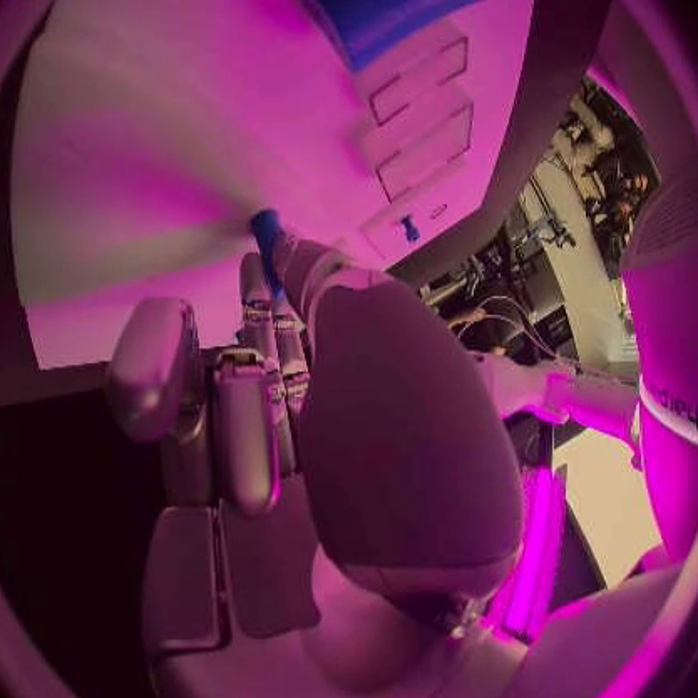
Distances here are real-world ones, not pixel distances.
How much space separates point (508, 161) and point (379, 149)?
0.723ft

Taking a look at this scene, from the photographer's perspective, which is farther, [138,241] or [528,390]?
[528,390]

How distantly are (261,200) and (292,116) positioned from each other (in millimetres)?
44

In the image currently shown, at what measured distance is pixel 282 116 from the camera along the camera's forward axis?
0.073m

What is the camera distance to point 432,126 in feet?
0.312

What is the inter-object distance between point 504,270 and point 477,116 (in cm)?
65.1

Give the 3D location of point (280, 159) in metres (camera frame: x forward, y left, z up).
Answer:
(0.093, 0.033, 0.076)

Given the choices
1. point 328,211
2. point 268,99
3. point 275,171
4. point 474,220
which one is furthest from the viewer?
point 474,220

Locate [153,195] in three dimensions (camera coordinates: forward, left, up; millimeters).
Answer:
(65, 85, 54)

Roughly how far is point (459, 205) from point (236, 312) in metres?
0.282

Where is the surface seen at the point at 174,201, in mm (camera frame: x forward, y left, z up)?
(76, 81, 55)

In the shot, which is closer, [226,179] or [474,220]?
[226,179]

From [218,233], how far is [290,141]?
2.38 inches

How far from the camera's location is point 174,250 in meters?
0.099

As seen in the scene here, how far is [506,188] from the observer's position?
0.267 m

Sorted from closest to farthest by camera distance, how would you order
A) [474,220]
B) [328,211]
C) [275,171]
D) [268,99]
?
[268,99]
[275,171]
[328,211]
[474,220]

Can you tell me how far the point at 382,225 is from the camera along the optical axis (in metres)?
0.194

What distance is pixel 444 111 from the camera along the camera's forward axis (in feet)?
0.284

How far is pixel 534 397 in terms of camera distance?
384 millimetres

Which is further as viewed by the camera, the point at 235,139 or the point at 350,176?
the point at 350,176

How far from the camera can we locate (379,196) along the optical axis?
0.530 ft

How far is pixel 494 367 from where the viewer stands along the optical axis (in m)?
0.370

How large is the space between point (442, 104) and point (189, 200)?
0.133m
